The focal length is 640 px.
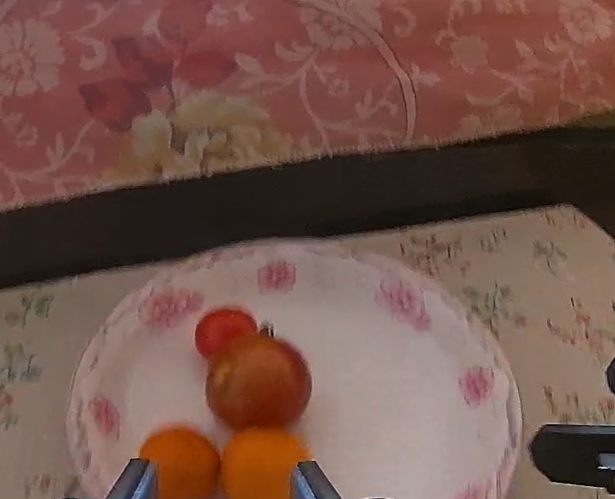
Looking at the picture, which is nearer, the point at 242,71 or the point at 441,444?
the point at 441,444

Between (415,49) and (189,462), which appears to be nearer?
(189,462)

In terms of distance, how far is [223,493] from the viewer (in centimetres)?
23.5

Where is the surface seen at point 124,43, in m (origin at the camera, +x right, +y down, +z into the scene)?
(-0.088, -0.104, 0.299)

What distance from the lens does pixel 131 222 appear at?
33.5cm

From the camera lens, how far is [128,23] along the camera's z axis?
0.298m

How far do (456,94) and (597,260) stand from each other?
0.136 meters

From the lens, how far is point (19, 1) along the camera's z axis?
0.917ft

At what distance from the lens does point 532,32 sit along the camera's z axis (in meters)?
0.354

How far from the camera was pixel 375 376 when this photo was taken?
0.289m

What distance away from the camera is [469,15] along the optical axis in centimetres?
34.0

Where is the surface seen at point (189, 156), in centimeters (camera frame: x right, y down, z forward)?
(-6.0, -4.8, 32.7)

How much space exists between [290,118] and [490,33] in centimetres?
12.8

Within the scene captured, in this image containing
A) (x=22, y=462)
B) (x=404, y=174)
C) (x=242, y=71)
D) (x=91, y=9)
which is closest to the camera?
(x=22, y=462)

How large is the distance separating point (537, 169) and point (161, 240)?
242mm

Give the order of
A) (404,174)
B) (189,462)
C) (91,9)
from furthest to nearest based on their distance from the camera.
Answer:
(404,174) > (91,9) > (189,462)

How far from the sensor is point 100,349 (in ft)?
0.859

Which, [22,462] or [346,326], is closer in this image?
[22,462]

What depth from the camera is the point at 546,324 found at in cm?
33.2

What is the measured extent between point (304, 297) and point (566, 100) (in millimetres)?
218

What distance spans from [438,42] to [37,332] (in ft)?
0.877

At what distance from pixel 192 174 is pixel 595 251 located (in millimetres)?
252

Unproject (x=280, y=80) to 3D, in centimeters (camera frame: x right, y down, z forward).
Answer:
(-1.3, -8.9, 33.1)
